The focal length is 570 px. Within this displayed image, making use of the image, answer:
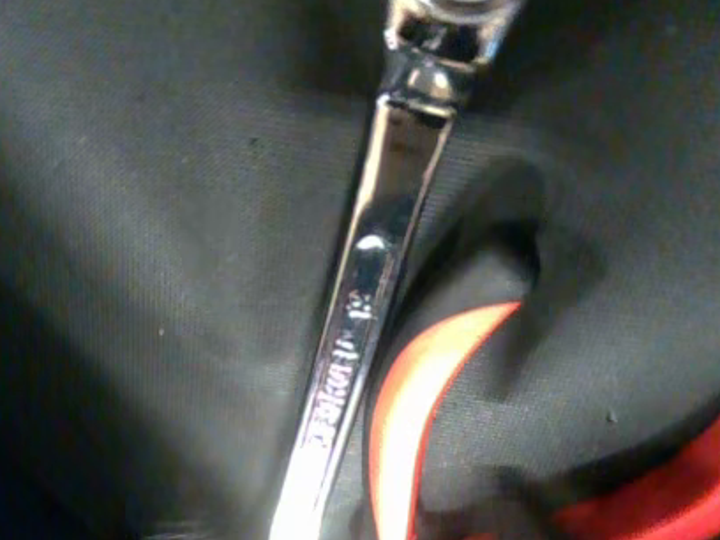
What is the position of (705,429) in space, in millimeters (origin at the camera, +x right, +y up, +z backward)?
(63, -29, -105)

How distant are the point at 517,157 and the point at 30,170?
8.2cm

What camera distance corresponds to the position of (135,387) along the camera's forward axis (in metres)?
0.115

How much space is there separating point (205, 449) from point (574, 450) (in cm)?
7.5

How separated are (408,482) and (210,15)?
83 millimetres

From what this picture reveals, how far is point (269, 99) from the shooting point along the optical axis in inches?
3.51

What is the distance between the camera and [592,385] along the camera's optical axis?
104mm

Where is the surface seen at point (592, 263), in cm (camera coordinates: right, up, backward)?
(3.8, 0.1, -9.5)

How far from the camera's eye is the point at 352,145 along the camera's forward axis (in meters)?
0.091

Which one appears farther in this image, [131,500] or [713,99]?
[131,500]

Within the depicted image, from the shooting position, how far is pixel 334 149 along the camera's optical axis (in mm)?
91

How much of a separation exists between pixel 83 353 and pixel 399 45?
0.084 metres

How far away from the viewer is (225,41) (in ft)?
0.283

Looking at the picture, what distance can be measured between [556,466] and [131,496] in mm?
93

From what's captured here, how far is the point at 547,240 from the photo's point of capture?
94mm

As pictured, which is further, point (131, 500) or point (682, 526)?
point (131, 500)

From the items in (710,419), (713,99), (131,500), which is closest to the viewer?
(713,99)

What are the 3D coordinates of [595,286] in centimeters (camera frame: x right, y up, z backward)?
(3.9, -0.3, -9.6)

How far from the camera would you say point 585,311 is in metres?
0.098

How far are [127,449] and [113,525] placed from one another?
0.025 m

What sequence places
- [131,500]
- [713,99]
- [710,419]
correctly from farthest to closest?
[131,500] > [710,419] > [713,99]

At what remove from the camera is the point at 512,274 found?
87 millimetres
